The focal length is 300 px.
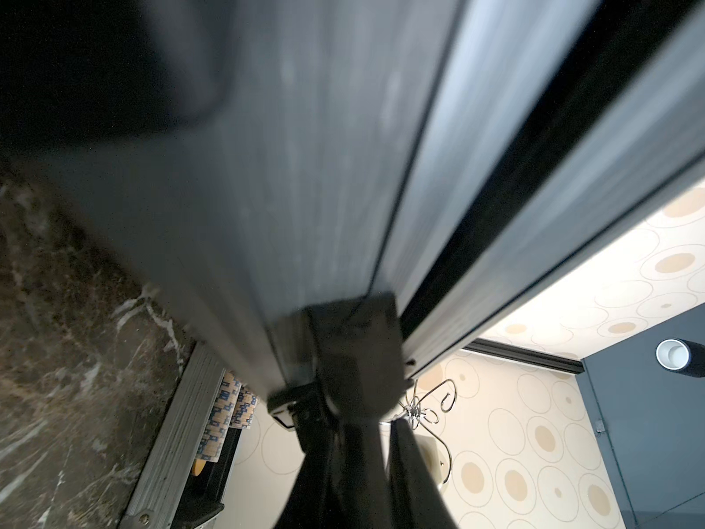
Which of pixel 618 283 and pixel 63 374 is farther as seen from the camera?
pixel 618 283

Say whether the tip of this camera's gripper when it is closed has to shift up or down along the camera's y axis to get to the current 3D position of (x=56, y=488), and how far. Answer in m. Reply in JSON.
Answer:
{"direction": "down", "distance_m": 0.050}

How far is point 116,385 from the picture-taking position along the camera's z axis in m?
0.174

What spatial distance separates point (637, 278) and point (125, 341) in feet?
2.734

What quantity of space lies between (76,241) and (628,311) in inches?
37.31

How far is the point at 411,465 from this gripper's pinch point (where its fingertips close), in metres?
0.031

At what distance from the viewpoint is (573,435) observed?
2.545 feet

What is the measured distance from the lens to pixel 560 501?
0.684 meters

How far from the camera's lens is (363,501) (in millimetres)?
61

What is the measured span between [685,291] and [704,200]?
0.822 feet

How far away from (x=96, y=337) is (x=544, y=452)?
3.094 ft

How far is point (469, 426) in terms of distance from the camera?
0.736 m

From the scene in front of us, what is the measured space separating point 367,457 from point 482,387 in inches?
33.87

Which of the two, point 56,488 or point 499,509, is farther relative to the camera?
point 499,509

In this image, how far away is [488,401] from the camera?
0.782m

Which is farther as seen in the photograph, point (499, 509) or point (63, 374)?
point (499, 509)

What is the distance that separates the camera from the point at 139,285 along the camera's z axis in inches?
6.99

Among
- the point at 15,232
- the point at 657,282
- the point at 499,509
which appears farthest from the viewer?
the point at 499,509

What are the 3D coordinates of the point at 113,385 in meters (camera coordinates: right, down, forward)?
(-0.136, 0.065, 0.171)

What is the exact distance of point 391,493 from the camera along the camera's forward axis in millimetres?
64

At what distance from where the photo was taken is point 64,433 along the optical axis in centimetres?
14.3

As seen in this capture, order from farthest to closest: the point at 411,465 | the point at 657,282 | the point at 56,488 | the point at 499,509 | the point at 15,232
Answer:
the point at 499,509
the point at 657,282
the point at 56,488
the point at 15,232
the point at 411,465

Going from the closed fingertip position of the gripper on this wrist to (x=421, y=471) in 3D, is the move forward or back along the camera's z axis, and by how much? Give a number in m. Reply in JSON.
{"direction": "back", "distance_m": 0.028}

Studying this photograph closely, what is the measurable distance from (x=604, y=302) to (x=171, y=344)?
840 millimetres

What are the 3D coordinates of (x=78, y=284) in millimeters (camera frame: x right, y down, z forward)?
(-121, 8, 134)

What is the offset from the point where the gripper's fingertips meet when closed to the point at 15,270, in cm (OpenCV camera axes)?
(-12.0, -4.8, 1.1)

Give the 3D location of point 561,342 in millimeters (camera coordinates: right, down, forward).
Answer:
(588, 206, 818)
